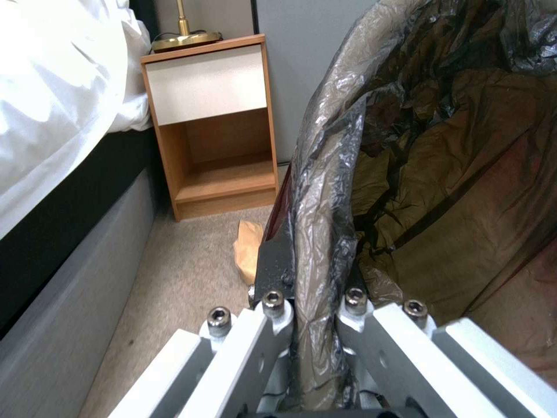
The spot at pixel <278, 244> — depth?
5.1 in
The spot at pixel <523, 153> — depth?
7.0 in
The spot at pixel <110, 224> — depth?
26.6 in
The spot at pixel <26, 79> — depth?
16.6 in
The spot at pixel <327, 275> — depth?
3.9 in
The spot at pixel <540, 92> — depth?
6.3 in
